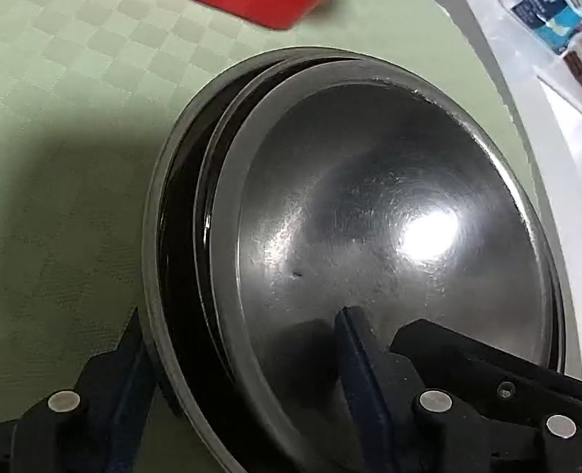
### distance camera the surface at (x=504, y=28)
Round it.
The surface at (x=504, y=28) sits about 82 centimetres away.

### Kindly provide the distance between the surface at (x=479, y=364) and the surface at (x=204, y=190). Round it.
Just about 9 centimetres.

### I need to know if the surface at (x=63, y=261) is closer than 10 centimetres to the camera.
no

